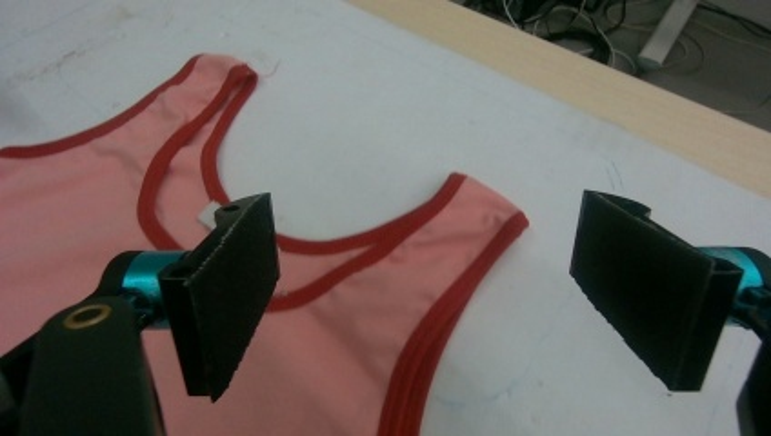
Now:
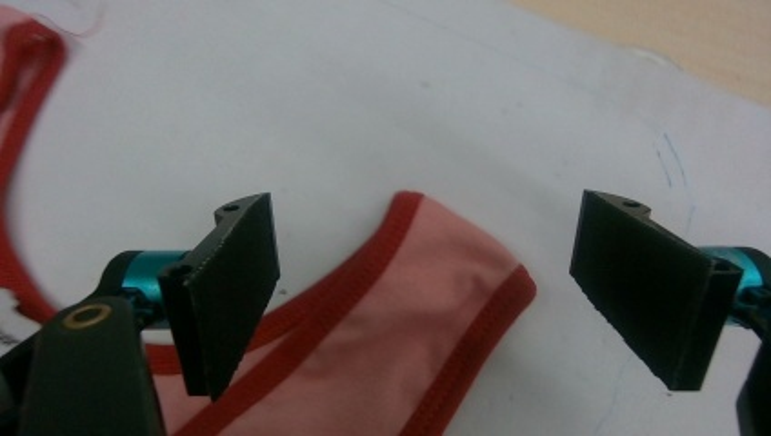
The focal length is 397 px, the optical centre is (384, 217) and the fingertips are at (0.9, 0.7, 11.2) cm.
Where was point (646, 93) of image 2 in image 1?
[603, 140]
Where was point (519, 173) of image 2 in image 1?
[524, 172]
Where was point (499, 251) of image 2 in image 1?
[509, 206]
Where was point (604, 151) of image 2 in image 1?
[576, 168]
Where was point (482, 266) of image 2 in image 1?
[499, 211]
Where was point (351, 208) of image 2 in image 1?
[422, 179]
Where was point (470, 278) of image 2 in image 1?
[492, 216]
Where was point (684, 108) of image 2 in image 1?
[625, 150]
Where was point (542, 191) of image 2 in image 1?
[538, 183]
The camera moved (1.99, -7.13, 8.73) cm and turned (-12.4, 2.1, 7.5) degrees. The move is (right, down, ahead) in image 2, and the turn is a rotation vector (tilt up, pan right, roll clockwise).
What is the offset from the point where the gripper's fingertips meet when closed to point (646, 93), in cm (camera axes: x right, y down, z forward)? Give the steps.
Match in image 1: (603, 140)
Lens distortion: small
With the camera's turn undone = (603, 140) rotated by (12.4, -2.1, -7.5) degrees = (582, 19)
Parallax in y = 19 − 93 = -74 px
Pixels from centre = 19 − 217 = -198 px
Depth = (focal length × move down − pixels from centre × move ahead) ÷ parallax = (397 × (-7.13) − (-198) × 8.73) ÷ (-74) = (-2830.61 − (-1728.54)) ÷ (-74) = -1102.07 ÷ (-74) = 14.9 cm
Right of the camera = (x − centre x) × depth ÷ focal length = (646 − 384) × 14.9 ÷ 397 = 9.8 cm
Down from the camera = (y − centre y) × depth ÷ focal length = (93 − 217) × 14.9 ÷ 397 = -4.7 cm
Offset = (right, down, depth) − fingertips = (9.8, -4.7, 14.9) − (0.9, 0.7, 11.2) = (8.9, -5.4, 3.7) cm
Would closing now pinch that exact spot? no
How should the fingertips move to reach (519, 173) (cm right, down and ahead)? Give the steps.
Match in image 1: (524, 172)
Lens distortion: small
With the camera's turn undone = (524, 172) rotated by (12.4, -2.1, -7.5) degrees = (502, 65)
Parallax in y = 65 − 173 = -108 px
Pixels from centre = 65 − 217 = -152 px
Depth = (focal length × move down − pixels from centre × move ahead) ÷ parallax = (397 × (-7.13) − (-152) × 8.73) ÷ (-108) = (-2830.61 − (-1326.96)) ÷ (-108) = -1503.65 ÷ (-108) = 13.9 cm
Right of the camera = (x − centre x) × depth ÷ focal length = (519 − 384) × 13.9 ÷ 397 = 4.7 cm
Down from the camera = (y − centre y) × depth ÷ focal length = (173 − 217) × 13.9 ÷ 397 = -1.5 cm
Offset = (right, down, depth) − fingertips = (4.7, -1.5, 13.9) − (0.9, 0.7, 11.2) = (3.8, -2.2, 2.7) cm
Would closing now pinch that exact spot? no
